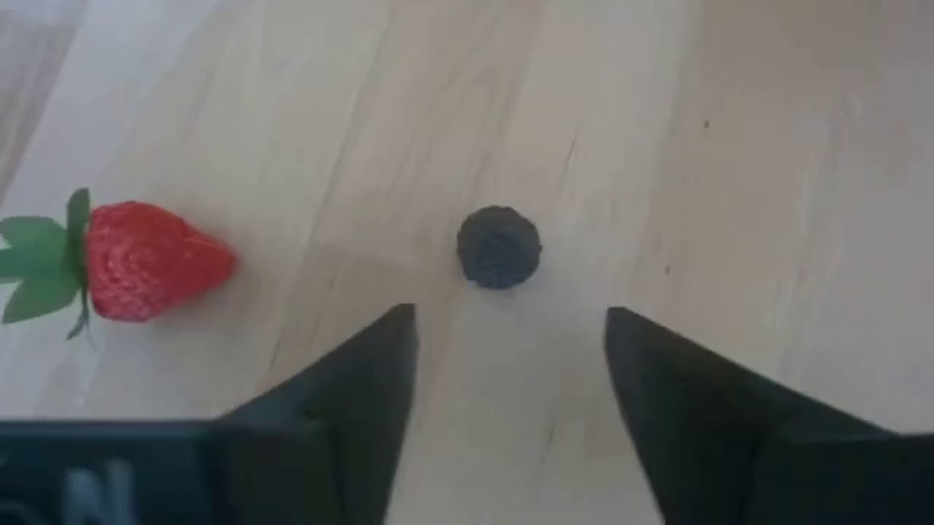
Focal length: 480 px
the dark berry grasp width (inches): 0.9
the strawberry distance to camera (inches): 4.5
